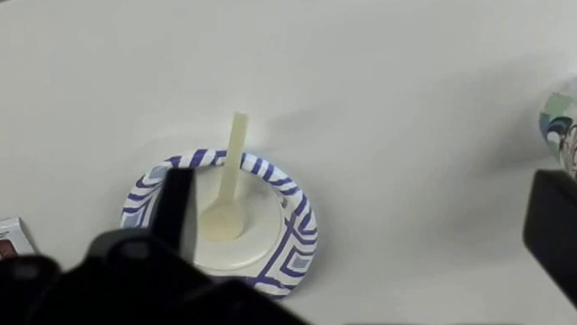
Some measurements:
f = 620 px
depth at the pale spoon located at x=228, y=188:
471 millimeters.
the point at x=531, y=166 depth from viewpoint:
489 millimeters.
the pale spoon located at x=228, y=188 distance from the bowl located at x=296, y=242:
68 millimeters.
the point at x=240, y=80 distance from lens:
451 millimeters.
